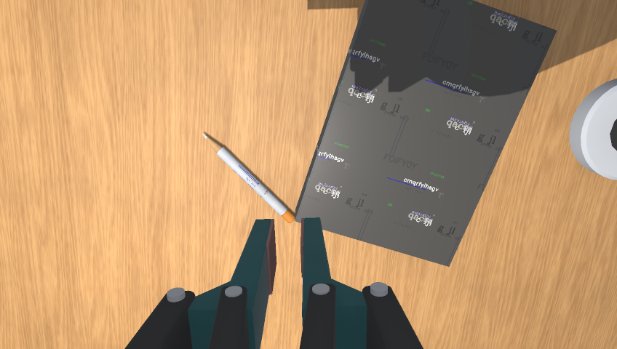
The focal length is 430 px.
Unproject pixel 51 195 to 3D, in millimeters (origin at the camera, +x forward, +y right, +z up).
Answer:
(405, -242, -20)

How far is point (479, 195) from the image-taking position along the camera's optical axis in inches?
14.73

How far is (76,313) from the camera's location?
1.444 feet

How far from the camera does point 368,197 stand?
0.374m

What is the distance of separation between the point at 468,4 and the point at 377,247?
0.229 meters

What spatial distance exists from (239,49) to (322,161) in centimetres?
11.9

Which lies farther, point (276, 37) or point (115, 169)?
point (115, 169)

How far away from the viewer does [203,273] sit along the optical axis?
0.428 m

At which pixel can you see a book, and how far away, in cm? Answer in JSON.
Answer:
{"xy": [420, 122], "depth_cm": 35.6}

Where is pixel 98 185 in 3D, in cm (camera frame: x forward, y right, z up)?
(40.2, -19.6, -1.1)

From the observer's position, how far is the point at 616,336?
452 mm

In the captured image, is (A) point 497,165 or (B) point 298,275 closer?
(A) point 497,165

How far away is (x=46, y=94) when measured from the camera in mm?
379

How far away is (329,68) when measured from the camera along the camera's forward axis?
37.4 cm

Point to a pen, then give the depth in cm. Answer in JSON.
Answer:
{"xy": [251, 180], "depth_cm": 39.2}

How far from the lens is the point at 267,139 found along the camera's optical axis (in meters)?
0.391

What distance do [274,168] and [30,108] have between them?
222 mm

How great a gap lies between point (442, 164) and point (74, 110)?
32.5cm

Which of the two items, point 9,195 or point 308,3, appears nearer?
point 308,3
